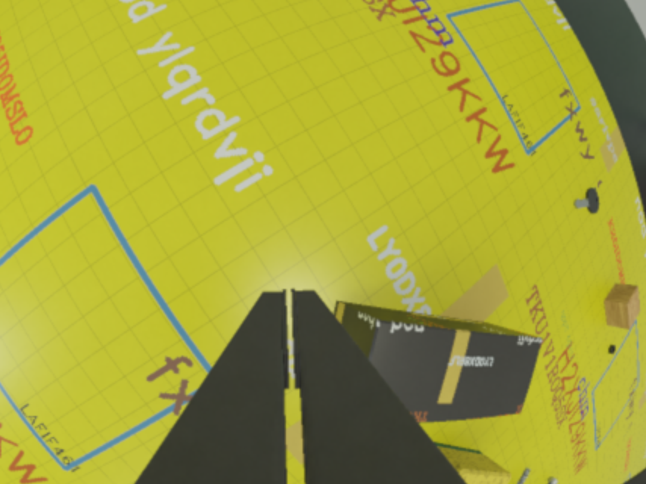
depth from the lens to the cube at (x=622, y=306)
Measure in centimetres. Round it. approx. 23 cm
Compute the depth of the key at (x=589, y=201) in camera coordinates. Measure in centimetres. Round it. approx. 23 cm
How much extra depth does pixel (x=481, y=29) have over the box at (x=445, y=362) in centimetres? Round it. approx. 7 cm
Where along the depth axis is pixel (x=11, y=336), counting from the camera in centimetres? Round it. approx. 12 cm
